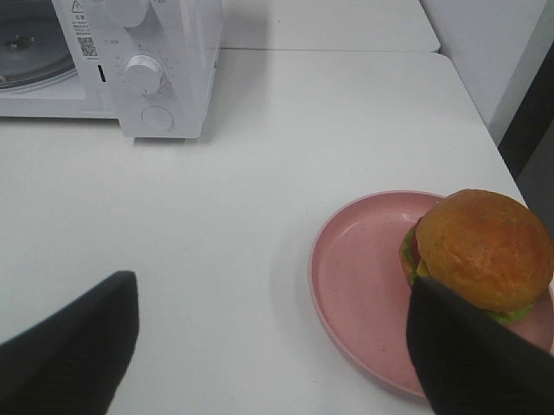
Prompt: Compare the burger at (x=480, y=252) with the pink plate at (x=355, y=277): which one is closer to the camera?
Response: the burger

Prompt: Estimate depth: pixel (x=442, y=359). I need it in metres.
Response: roughly 0.102m

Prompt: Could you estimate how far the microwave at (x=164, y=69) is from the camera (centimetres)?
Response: roughly 44.8cm

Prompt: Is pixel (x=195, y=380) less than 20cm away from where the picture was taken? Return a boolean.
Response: false

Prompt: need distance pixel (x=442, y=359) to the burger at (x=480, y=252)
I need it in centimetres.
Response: roughly 24.9cm

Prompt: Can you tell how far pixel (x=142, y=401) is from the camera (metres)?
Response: roughly 0.333m

